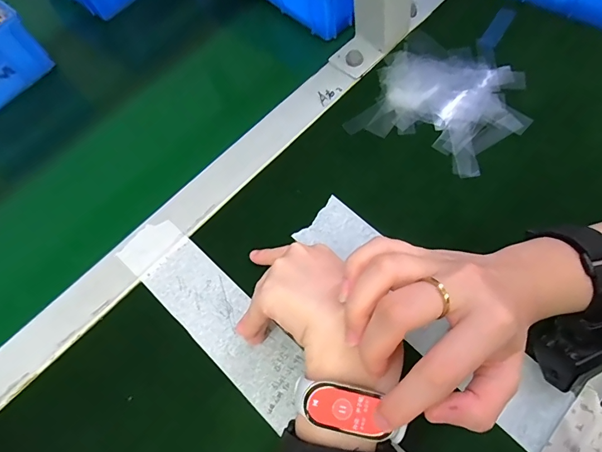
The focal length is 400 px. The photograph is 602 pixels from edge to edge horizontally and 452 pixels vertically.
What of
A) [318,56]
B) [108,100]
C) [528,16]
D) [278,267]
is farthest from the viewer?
[108,100]

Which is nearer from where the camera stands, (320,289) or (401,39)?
(320,289)

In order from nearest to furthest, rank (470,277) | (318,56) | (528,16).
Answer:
(470,277), (528,16), (318,56)

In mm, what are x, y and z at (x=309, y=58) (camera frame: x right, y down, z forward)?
(12, -208, 513)

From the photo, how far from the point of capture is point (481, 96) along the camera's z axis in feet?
1.21

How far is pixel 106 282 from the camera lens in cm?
35.5

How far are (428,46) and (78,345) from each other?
1.374 feet

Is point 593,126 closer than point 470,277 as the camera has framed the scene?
No

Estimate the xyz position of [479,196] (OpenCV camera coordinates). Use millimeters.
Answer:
(153, -25, 332)

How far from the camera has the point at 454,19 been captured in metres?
0.48

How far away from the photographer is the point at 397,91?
0.38 meters

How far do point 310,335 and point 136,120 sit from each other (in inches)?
19.09

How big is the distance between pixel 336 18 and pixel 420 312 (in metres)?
0.35

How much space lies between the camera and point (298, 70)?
53.0cm

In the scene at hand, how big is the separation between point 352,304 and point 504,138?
0.26 metres

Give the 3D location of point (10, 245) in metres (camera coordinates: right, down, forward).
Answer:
(-0.366, 0.026, 0.552)

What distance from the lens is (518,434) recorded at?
24.9 cm

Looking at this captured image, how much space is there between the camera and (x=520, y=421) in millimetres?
251

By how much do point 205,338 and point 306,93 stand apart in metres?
0.25

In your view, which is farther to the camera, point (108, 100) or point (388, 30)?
point (108, 100)

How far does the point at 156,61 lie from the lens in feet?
1.83

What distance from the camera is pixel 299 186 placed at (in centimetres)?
36.5

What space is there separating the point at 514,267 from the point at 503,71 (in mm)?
245
